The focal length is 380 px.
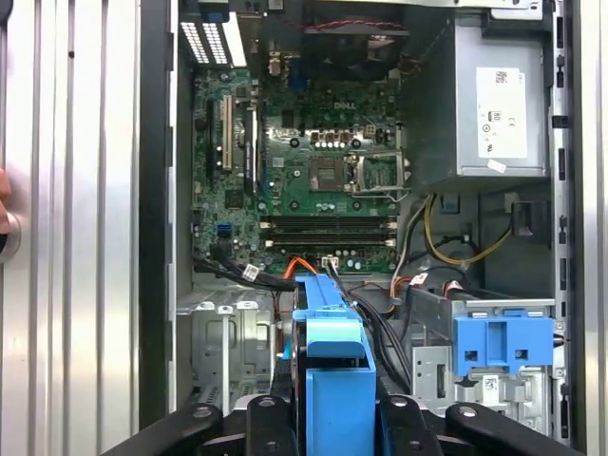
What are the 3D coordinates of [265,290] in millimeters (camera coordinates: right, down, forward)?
(-38, 61, 396)

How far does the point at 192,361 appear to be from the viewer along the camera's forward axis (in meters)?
0.453

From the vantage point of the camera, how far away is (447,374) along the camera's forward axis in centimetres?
31.0

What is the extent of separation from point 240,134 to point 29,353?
36.7 centimetres

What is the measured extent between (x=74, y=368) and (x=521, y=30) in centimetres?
58.7

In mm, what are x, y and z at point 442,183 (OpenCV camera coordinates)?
(135, -47, 363)

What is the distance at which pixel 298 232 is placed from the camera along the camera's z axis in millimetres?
440

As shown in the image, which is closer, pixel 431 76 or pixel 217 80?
pixel 431 76

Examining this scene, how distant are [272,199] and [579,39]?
1.064 feet

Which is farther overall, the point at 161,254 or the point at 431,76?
the point at 431,76

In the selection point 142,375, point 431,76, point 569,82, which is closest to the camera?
point 142,375

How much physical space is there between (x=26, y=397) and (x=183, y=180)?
1.080 feet

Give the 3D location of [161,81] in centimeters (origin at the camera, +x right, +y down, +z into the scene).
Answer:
(-10.8, -11.7, 28.9)

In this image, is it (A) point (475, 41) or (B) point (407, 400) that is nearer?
(B) point (407, 400)

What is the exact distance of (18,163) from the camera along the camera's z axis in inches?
17.85

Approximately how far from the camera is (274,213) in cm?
45.0

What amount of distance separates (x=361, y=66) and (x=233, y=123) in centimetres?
15.9

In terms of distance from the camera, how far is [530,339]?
30.4 cm

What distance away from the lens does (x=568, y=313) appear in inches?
12.20

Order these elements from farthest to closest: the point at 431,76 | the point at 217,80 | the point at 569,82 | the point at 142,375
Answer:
the point at 217,80
the point at 431,76
the point at 569,82
the point at 142,375

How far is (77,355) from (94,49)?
37.7 centimetres

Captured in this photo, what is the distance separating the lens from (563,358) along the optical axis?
30.8 cm

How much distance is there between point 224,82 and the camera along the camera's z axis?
0.450m
